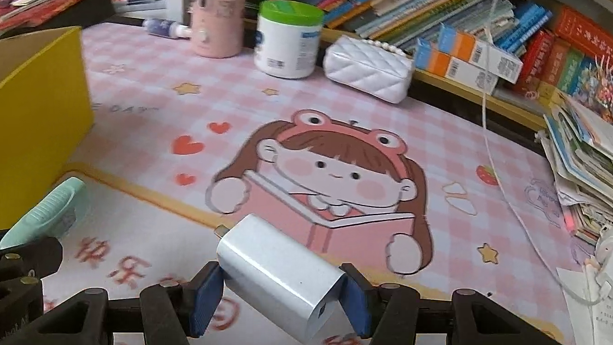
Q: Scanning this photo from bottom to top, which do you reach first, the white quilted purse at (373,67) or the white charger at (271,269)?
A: the white charger
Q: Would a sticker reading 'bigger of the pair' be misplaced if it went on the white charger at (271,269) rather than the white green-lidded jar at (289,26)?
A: yes
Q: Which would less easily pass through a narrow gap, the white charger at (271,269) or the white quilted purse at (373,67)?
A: the white quilted purse
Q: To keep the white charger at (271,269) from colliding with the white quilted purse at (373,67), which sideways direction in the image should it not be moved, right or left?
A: right
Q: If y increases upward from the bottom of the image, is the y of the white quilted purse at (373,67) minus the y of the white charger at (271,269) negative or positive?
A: positive
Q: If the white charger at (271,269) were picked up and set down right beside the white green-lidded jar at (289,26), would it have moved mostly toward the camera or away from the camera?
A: away from the camera
